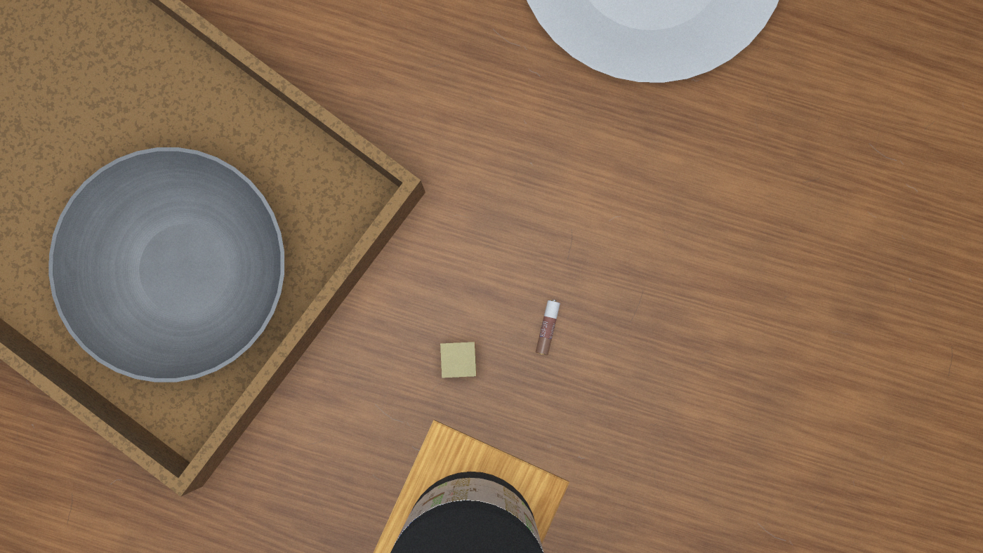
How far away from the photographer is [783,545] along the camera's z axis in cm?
105.4

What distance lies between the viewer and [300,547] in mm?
1053

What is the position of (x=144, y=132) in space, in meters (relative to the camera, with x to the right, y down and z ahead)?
(-0.285, -0.118, 1.070)

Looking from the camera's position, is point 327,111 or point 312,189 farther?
point 312,189

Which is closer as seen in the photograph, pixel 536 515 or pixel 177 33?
pixel 536 515

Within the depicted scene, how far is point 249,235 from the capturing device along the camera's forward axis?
3.444 feet

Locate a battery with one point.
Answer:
[548, 327]

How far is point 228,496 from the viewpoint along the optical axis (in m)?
1.056

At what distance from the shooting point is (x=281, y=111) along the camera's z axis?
42.19 inches

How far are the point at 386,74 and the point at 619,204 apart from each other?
0.724 ft

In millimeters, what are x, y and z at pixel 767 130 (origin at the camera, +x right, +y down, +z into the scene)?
(228, -121, 1074)

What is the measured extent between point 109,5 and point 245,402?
0.357m

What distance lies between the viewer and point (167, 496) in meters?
1.055

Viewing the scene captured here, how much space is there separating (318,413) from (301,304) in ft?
0.294

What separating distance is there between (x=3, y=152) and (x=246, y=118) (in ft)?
0.660

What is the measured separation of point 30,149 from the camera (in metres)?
1.069

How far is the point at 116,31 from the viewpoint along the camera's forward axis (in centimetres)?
107.5

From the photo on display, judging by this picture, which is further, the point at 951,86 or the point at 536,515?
the point at 951,86
